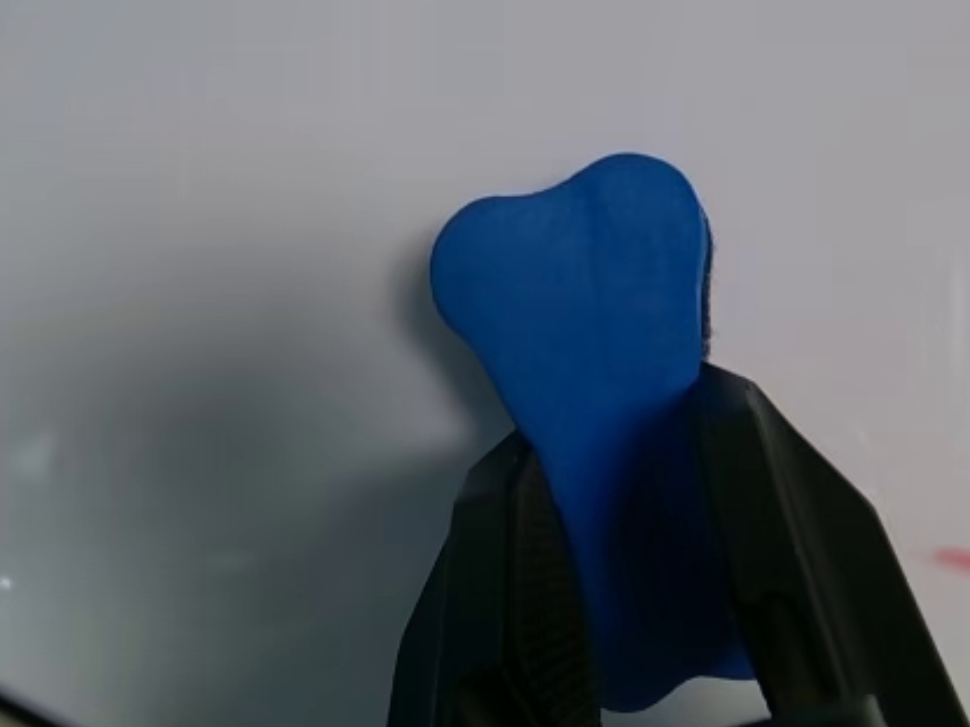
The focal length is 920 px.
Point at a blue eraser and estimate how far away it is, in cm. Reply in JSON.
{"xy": [573, 281], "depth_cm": 12.6}
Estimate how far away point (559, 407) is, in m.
0.13
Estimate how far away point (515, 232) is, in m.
0.12
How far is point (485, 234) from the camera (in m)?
0.13
